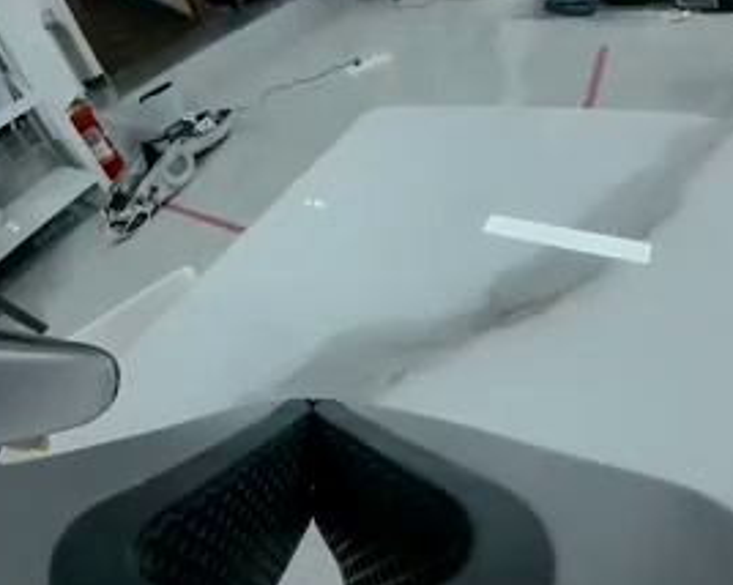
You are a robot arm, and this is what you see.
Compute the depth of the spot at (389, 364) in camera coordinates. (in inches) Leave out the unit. 9.7
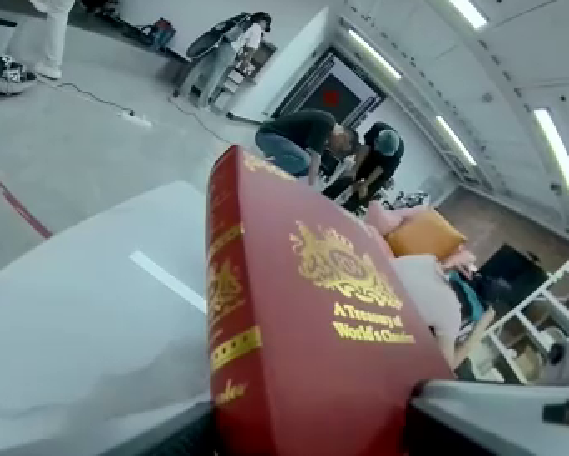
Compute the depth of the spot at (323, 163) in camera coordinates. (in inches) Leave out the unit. 121.7
